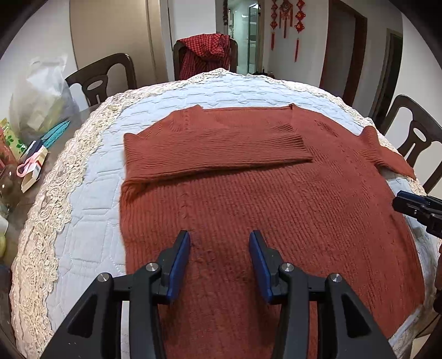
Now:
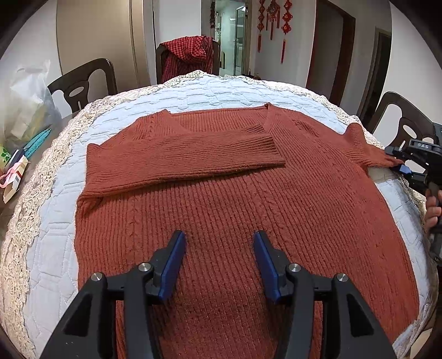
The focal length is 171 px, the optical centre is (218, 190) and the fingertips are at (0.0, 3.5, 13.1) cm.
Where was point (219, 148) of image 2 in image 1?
[257, 143]
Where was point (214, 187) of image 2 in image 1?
[256, 176]
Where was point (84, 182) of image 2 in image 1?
[122, 170]
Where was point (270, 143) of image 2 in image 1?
[299, 141]
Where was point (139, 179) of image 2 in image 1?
[187, 167]
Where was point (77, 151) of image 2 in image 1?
[108, 140]
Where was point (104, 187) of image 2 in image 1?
[151, 173]
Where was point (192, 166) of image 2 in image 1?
[236, 158]
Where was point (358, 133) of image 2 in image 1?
[372, 135]
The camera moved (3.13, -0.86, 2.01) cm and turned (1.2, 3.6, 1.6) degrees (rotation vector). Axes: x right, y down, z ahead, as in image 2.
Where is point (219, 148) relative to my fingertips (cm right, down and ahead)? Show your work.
Match in image 1: (257, 143)
Lens distortion: too large to triangulate
Depth ≈ 18.3 cm
Right of the camera = (x − centre x) × depth ÷ focal length = (219 − 218) × 18.3 ÷ 171 = 0.1 cm
Down from the camera = (y − centre y) × depth ÷ focal length = (148 − 190) × 18.3 ÷ 171 = -4.5 cm
Offset = (right, down, depth) − fingertips = (0.1, -4.5, 18.3) − (0.0, 3.5, 13.1) = (0.1, -8.0, 5.2) cm
Between the fingers? no
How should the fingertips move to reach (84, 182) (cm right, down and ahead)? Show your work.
Match in image 1: (122, 170)
Lens distortion: too large to triangulate
Depth ≈ 16.1 cm
Right of the camera ≈ -16.4 cm
Down from the camera ≈ -0.9 cm
Offset = (right, down, depth) − fingertips = (-16.4, -0.9, 16.1) − (0.0, 3.5, 13.1) = (-16.4, -4.4, 3.0) cm
Between the fingers? no
